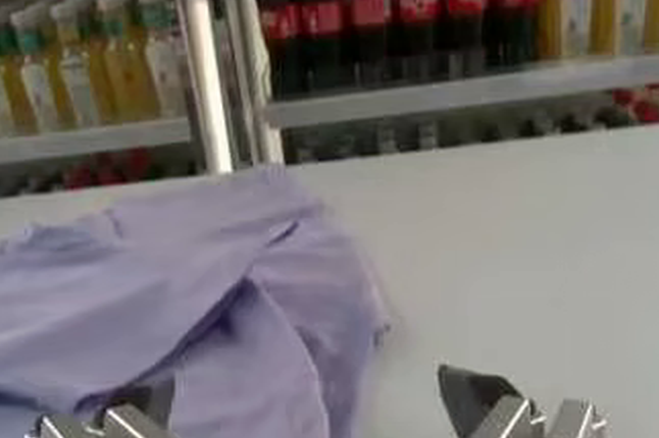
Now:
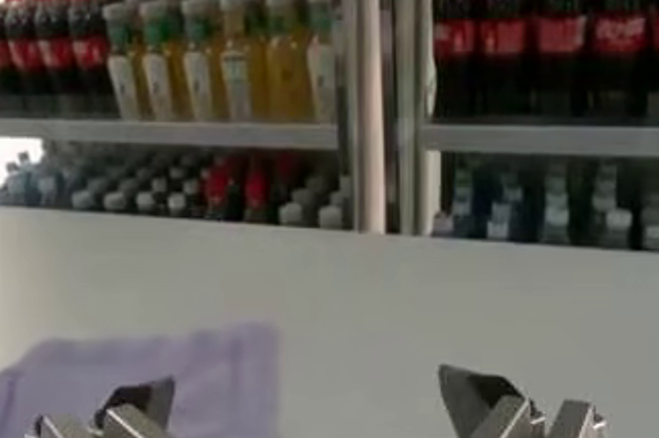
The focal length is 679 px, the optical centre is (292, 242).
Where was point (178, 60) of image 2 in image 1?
[15, 74]
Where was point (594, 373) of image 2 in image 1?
[457, 226]
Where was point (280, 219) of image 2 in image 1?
hidden
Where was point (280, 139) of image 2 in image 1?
[131, 138]
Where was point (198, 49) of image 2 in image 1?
[35, 61]
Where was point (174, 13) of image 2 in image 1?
[3, 27]
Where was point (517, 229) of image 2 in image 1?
hidden
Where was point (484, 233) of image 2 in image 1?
hidden
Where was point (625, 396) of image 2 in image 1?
[483, 234]
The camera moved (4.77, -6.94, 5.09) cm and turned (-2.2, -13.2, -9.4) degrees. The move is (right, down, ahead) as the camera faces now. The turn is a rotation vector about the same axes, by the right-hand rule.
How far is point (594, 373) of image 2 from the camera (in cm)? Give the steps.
Match in image 1: (457, 226)
Lens distortion: small
With the camera's turn undone = (457, 226) rotated by (2.2, 13.2, 9.4) degrees = (638, 241)
Parallax in y = 241 - 373 = -132 px
Pixels from centre = 241 - 242 = -1 px
Depth = (focal length * move down - pixels from centre * move ahead) / parallax = (679 * (-6.94) - (-1) * 5.09) / (-132) = (-4712.26 - (-5.09)) / (-132) = -4707.17 / (-132) = 35.7 cm
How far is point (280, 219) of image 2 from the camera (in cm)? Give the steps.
Match in image 1: hidden, so can't triangulate
Depth by eye ~ 116.1 cm
